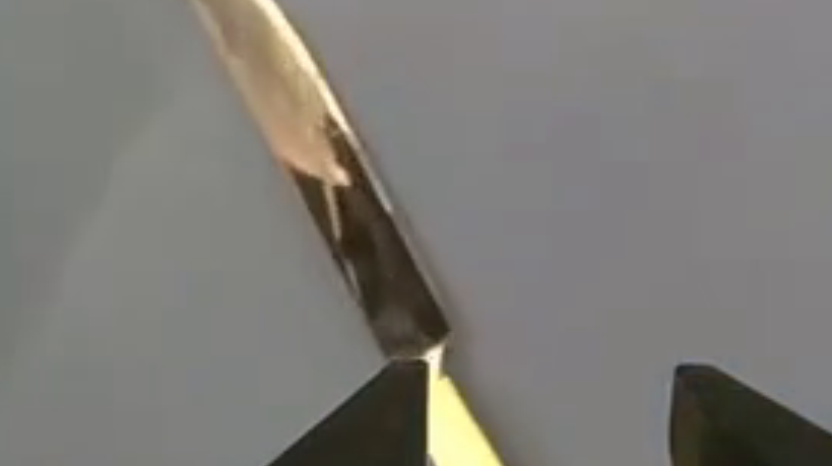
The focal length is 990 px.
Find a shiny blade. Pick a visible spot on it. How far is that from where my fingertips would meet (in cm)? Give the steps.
Where the fingertips would meet: at (554, 404), depth ≈ 11.0 cm
Shiny blade: at (260, 50), depth ≈ 21.3 cm
Forward = object depth - fingertip depth = 21.3 - 11.0 = 10.3 cm
Right of the fingertips ≈ -5.4 cm
Down from the fingertips ≈ -5.8 cm
Total distance = sqrt(forward^2 + right^2 + down^2) = sqrt(10.3^2 + (-5.4)^2 + (-5.8)^2) = 13.0 cm
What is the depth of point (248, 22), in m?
0.213
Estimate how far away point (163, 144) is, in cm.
21.8
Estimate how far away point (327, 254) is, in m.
0.221
